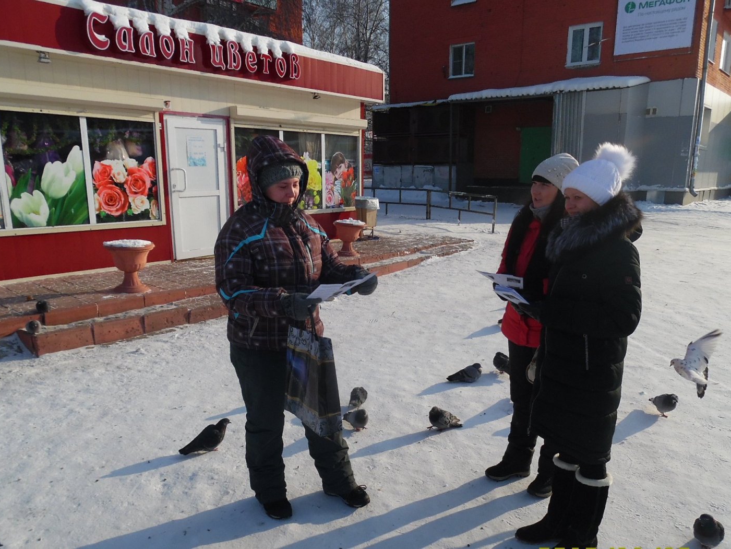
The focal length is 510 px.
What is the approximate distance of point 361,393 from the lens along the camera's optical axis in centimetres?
373

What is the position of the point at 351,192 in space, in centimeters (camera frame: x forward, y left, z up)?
(1073, 28, 173)

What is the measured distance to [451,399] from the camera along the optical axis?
393 centimetres

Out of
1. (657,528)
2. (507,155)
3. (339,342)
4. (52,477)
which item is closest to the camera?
(657,528)

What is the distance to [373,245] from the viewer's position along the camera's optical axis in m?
9.57

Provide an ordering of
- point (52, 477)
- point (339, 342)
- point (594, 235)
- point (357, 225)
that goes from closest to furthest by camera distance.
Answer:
point (594, 235), point (52, 477), point (339, 342), point (357, 225)

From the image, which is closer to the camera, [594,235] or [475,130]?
[594,235]

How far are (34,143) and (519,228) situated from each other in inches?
245

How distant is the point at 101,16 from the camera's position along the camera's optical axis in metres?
6.41

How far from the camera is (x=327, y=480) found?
9.00 feet

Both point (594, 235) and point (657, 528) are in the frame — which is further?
point (657, 528)

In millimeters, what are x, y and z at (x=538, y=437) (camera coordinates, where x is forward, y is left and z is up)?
(3370, -1163, -1095)

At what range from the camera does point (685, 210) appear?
1583 centimetres

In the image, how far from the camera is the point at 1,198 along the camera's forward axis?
618 cm

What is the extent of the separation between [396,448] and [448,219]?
1186 cm

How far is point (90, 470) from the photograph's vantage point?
302 centimetres

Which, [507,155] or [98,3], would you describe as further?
[507,155]

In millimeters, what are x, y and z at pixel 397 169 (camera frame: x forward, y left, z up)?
(22923, -1453, 4747)

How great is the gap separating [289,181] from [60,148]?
5.58 meters

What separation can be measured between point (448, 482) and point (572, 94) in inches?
681

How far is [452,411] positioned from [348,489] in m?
1.28

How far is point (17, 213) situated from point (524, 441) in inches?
254

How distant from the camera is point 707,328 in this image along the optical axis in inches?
213
